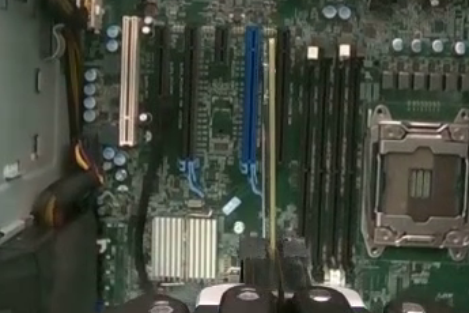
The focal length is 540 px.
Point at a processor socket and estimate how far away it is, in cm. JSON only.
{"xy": [422, 166], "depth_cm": 35.7}
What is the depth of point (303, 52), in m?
0.361
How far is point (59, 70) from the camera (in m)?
0.343
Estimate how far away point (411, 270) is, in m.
0.362
